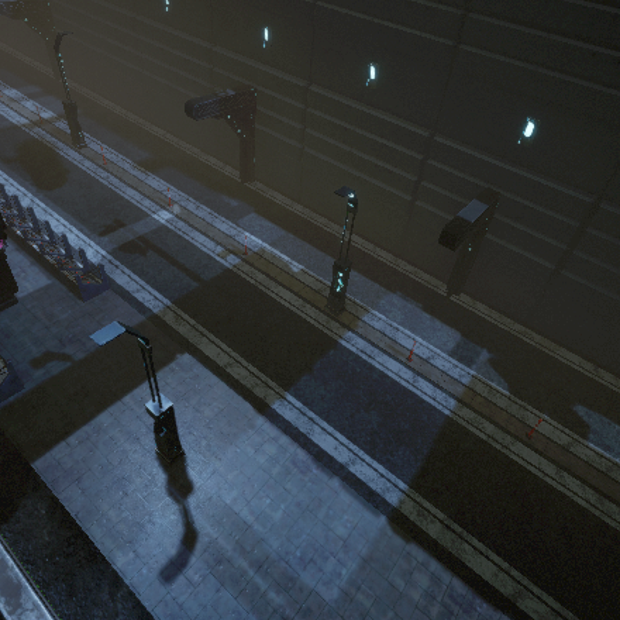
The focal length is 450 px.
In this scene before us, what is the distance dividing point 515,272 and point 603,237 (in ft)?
11.5

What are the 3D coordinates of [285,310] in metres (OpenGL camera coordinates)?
(-0.89, 0.07, -17.29)

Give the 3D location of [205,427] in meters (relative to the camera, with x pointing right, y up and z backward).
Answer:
(-3.01, -3.33, -13.85)

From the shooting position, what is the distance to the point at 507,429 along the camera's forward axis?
14.5 m

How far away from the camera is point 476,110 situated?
1441 cm

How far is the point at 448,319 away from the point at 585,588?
8.99 meters

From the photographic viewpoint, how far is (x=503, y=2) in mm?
11998

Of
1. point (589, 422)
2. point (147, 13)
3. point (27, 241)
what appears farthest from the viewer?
point (147, 13)

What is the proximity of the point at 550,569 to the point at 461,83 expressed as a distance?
14421 millimetres

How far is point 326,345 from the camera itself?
16289mm

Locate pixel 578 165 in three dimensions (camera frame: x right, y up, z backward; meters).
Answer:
(8.51, 4.59, -13.36)

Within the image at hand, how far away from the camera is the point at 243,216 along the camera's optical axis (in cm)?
2124

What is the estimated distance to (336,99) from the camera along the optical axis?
17541mm

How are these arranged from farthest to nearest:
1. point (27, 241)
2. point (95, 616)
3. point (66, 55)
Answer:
1. point (66, 55)
2. point (27, 241)
3. point (95, 616)

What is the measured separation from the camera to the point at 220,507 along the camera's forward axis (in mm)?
12390

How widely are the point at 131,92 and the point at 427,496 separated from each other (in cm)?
2711

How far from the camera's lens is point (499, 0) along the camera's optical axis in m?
12.0

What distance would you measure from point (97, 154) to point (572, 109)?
73.6 ft

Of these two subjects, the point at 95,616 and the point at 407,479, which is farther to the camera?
the point at 407,479

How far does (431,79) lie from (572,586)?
15.4 meters

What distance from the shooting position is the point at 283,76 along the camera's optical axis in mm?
18657

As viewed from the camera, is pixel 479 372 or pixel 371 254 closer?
pixel 479 372
